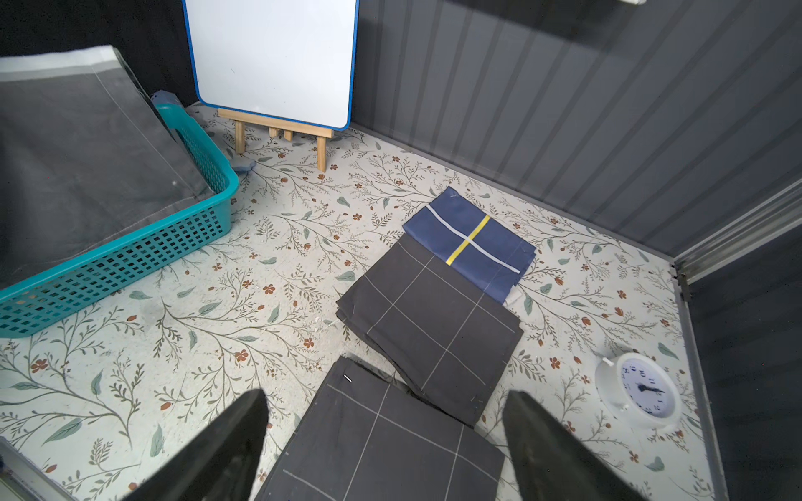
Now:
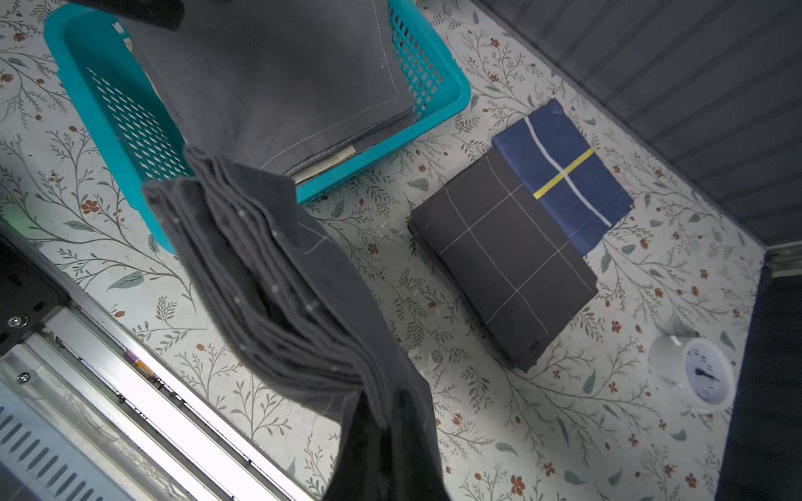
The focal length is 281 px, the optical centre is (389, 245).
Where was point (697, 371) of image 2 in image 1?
[640, 387]
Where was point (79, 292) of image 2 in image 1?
[13, 454]
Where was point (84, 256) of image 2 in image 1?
[25, 415]
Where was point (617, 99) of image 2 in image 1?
[503, 175]
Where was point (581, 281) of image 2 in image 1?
[503, 326]
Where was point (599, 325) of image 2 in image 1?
[538, 365]
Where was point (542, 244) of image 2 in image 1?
[462, 302]
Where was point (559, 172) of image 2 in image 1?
[464, 239]
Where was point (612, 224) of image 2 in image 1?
[521, 271]
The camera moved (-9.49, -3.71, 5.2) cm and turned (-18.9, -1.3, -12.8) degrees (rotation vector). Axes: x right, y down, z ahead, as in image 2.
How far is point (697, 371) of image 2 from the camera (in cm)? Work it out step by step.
Match in image 1: (640, 387)
Lens distortion: small, but non-square pixels can throw off triangulation
Estimated depth: about 38.2 cm
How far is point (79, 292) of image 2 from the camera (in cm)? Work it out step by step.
Match in image 1: (13, 454)
Lens distortion: small, but non-square pixels can throw off triangulation
Estimated depth: about 29.3 cm
